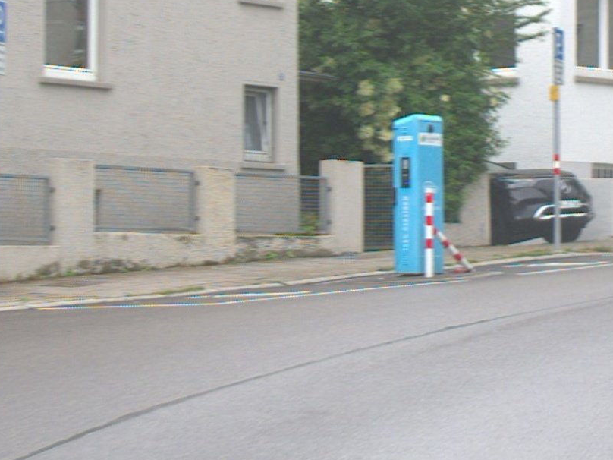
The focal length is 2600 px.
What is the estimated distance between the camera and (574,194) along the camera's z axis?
34.8 metres

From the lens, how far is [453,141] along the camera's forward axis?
29.2 metres

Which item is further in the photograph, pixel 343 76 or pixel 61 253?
pixel 343 76

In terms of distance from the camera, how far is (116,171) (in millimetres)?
30293

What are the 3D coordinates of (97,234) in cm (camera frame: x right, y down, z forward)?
(-241, 5, 2992)

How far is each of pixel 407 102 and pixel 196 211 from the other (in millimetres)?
4247

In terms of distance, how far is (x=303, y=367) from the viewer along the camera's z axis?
15.8 metres

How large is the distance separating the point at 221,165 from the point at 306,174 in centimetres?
141

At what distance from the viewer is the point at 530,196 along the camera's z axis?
37.2 meters

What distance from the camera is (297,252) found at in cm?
3321

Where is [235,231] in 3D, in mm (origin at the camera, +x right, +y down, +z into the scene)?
(-880, 25, 32188)

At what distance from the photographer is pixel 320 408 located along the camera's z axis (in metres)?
13.7

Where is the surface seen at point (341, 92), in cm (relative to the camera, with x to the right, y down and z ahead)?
(52, -197, 3759)

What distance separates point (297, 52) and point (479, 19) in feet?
9.40

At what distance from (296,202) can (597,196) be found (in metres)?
5.39

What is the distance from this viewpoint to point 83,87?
31192 mm

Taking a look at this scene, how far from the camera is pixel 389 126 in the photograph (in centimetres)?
3570

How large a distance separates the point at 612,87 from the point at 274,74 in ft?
27.1

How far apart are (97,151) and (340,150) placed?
274 inches
